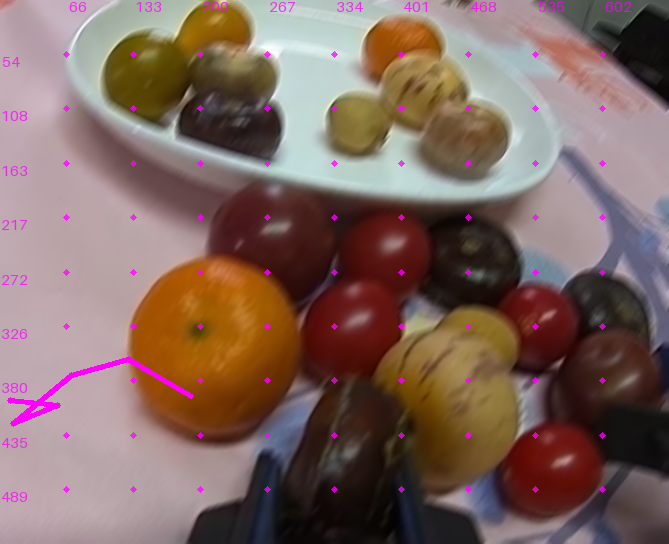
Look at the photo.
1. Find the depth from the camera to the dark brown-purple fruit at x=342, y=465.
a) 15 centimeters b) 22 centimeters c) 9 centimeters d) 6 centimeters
c
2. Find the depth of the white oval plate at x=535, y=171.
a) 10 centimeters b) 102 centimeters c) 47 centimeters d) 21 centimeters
d
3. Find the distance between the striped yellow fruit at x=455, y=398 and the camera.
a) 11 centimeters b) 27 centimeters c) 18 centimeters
a
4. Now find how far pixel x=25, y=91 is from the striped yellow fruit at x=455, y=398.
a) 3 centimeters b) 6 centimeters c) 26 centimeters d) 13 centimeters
c
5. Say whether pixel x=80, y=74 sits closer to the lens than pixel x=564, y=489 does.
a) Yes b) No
b
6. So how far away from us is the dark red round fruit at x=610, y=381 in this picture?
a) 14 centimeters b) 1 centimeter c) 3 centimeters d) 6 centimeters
a
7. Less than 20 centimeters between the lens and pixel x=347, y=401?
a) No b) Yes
b
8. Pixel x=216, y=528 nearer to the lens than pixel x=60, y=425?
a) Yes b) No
a
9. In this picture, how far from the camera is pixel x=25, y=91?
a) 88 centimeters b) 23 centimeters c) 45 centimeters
b
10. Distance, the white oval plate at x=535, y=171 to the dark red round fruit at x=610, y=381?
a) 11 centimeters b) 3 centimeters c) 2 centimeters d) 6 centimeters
a
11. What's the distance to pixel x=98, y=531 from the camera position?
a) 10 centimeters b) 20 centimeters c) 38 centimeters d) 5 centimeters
a
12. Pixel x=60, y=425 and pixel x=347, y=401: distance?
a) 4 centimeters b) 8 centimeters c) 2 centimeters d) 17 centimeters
b
